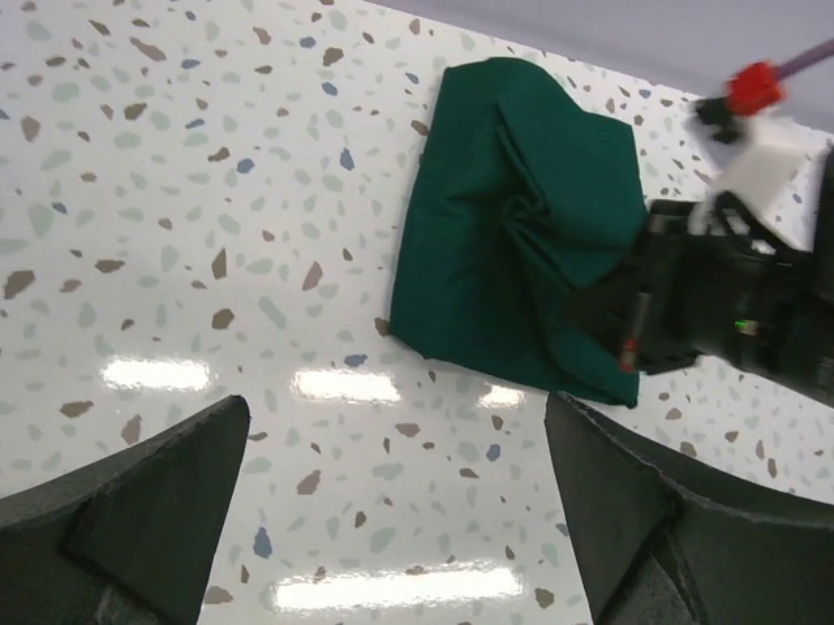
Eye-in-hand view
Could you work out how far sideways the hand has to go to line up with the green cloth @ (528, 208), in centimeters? 10 cm to the right to line up with the green cloth @ (528, 208).
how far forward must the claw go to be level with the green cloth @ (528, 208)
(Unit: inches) 11 in from the fingertips.
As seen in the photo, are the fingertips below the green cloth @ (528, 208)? Yes.
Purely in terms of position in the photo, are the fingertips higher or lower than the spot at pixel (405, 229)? The fingertips are lower in the photo.
